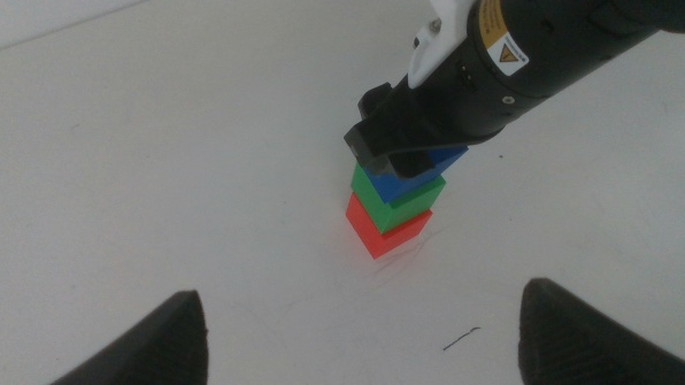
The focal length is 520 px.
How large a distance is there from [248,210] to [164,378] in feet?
1.294

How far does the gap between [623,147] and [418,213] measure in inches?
10.75

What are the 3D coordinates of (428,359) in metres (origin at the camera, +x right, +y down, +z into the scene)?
(0.071, 0.139, 0.434)

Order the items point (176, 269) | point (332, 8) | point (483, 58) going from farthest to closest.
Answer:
1. point (332, 8)
2. point (176, 269)
3. point (483, 58)

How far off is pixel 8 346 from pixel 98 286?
7.7 centimetres

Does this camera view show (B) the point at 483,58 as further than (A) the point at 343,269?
No

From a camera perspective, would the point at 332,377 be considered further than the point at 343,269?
No

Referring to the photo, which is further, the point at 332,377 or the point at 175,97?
the point at 175,97

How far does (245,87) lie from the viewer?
0.560 metres

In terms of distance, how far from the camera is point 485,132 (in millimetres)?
272

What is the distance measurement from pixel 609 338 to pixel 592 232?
454mm

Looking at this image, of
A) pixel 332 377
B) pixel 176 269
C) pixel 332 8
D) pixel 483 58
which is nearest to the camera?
pixel 483 58

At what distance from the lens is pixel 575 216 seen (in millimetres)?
505

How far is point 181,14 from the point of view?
59.9 centimetres

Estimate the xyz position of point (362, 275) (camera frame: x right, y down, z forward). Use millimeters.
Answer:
(18, 74, 465)

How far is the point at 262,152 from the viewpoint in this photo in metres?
0.520

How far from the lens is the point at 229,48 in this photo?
586mm

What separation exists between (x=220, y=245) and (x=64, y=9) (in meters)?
0.287

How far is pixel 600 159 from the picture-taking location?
0.538 meters

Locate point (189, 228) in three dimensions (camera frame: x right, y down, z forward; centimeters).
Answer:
(-13.9, 3.2, 47.4)

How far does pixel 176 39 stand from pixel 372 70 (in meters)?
0.220

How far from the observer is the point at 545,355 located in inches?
4.12

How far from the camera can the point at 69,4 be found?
51.9cm
